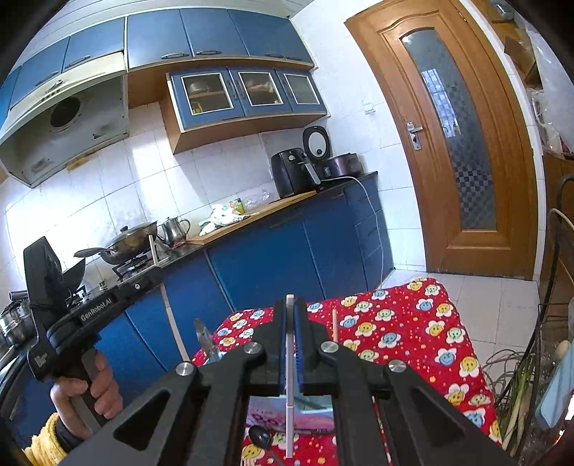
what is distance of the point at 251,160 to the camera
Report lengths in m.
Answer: Maybe 1.413 meters.
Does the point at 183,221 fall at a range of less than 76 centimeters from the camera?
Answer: Nope.
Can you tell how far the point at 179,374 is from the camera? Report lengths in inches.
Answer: Around 2.4 inches.
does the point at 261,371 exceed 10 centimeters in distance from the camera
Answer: Nope.
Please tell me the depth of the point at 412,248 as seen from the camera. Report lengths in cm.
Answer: Its depth is about 143.8 centimeters.
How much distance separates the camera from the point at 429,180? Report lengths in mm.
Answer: Around 1106 millimeters.
